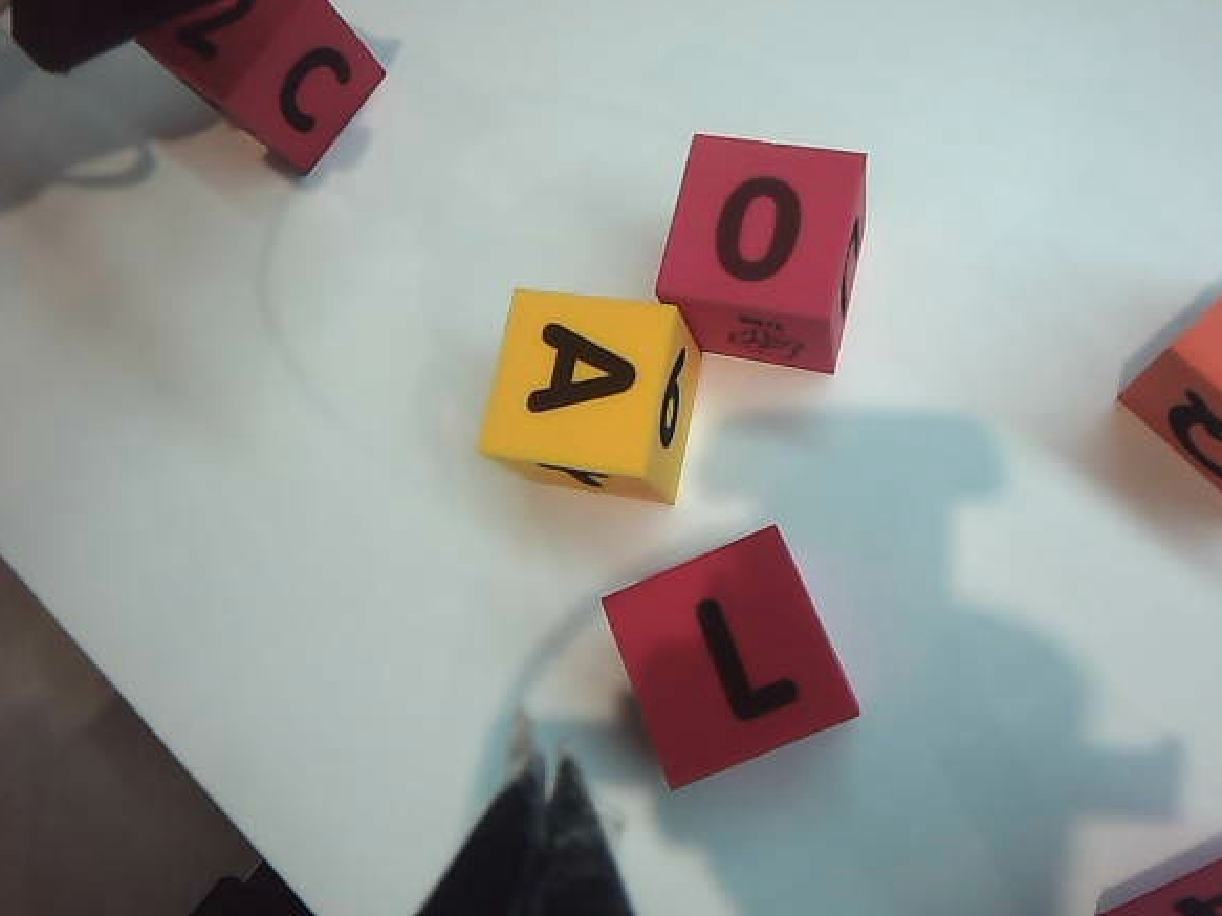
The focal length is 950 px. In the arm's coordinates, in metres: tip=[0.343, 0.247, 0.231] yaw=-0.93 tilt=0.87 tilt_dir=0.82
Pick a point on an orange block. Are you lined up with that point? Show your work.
Orange block: pixel (1218, 393)
Spot straight below the gripper: (729, 741)
Offset right in the picture ≈ 0.120 m
Offset up in the picture ≈ 0.084 m
Picture right, in the arm's axes = (cos(yaw), sin(yaw)) = (cos(-0.93), sin(-0.93)) = (0.598, -0.802)
Picture up, in the arm's axes = (-sin(yaw), cos(yaw)) = (0.802, 0.598)
Move = offset right * picture right + offset up * picture up = 0.120 * (0.598, -0.802) + 0.084 * (0.802, 0.598) = (0.139, -0.046) m
Goal = tip + move = (0.343, 0.247) + (0.139, -0.046) = (0.482, 0.201) m
Distance to move = sqrt(0.139^2 + (-0.046)^2) = 0.146 m
Lined up (within 0.02 m)? 0.146 >= 0.02, so no
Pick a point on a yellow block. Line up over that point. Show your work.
Yellow block: pixel (598, 372)
Spot straight below the gripper: (729, 741)
Offset right in the picture ≈ -0.035 m
Offset up in the picture ≈ 0.096 m
Picture right, in the arm's axes = (cos(yaw), sin(yaw)) = (cos(-0.93), sin(-0.93)) = (0.598, -0.802)
Picture up, in the arm's axes = (-sin(yaw), cos(yaw)) = (0.802, 0.598)
Move = offset right * picture right + offset up * picture up = -0.035 * (0.598, -0.802) + 0.096 * (0.802, 0.598) = (0.056, 0.085) m
Goal = tip + move = (0.343, 0.247) + (0.056, 0.085) = (0.399, 0.332) m
Distance to move = sqrt(0.056^2 + 0.085^2) = 0.102 m
Lined up before the move (within 0.02 m)? 0.102 >= 0.02, so no
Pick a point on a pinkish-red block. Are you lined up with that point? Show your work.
Pinkish-red block: pixel (761, 254)
Spot straight below the gripper: (729, 741)
Offset right in the picture ≈ 0.011 m
Offset up in the picture ≈ 0.128 m
Picture right, in the arm's axes = (cos(yaw), sin(yaw)) = (cos(-0.93), sin(-0.93)) = (0.598, -0.802)
Picture up, in the arm's axes = (-sin(yaw), cos(yaw)) = (0.802, 0.598)
Move = offset right * picture right + offset up * picture up = 0.011 * (0.598, -0.802) + 0.128 * (0.802, 0.598) = (0.109, 0.068) m
Goal = tip + move = (0.343, 0.247) + (0.109, 0.068) = (0.452, 0.315) m
Distance to move = sqrt(0.109^2 + 0.068^2) = 0.128 m
Lined up (within 0.02 m)? 0.128 >= 0.02, so no
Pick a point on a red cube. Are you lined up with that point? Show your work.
Red cube: pixel (273, 55)
Spot straight below the gripper: (729, 741)
Offset right in the picture ≈ -0.154 m
Offset up in the picture ≈ 0.217 m
Picture right, in the arm's axes = (cos(yaw), sin(yaw)) = (cos(-0.93), sin(-0.93)) = (0.598, -0.802)
Picture up, in the arm's axes = (-sin(yaw), cos(yaw)) = (0.802, 0.598)
Move = offset right * picture right + offset up * picture up = -0.154 * (0.598, -0.802) + 0.217 * (0.802, 0.598) = (0.082, 0.253) m
Goal = tip + move = (0.343, 0.247) + (0.082, 0.253) = (0.425, 0.500) m
Distance to move = sqrt(0.082^2 + 0.253^2) = 0.266 m
Lined up (within 0.02 m)? 0.266 >= 0.02, so no
